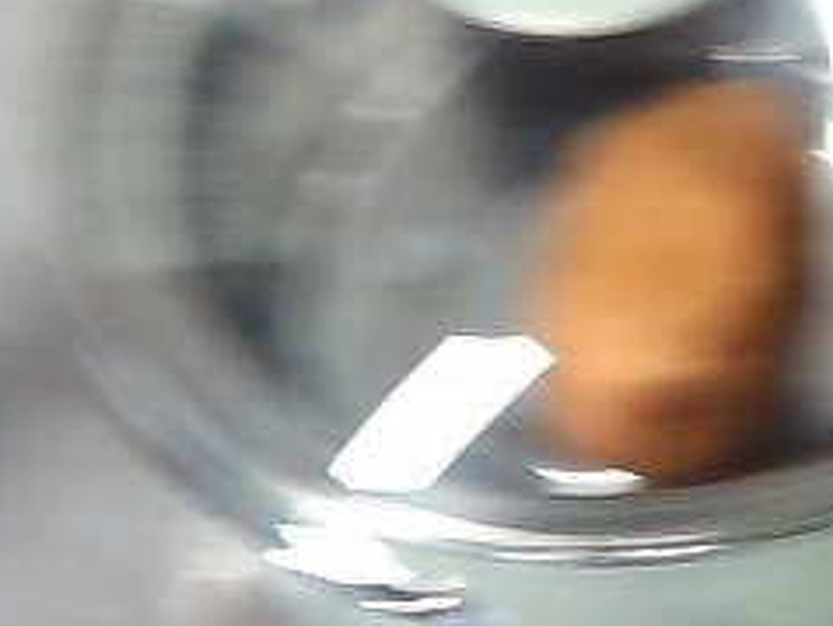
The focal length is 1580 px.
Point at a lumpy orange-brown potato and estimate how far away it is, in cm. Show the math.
Pixel: (670, 278)
Edge pixels: (540, 261), (800, 298)
Apparent span = sqrt((800 - 540)**2 + (298 - 261)**2) = 263 px
True span ~ 5.4 cm
Depth = focal length * true span / apparent span = 1580 * 5.4 / 263 = 32.4 cm
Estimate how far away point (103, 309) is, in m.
0.31
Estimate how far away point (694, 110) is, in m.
0.34
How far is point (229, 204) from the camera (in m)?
0.37
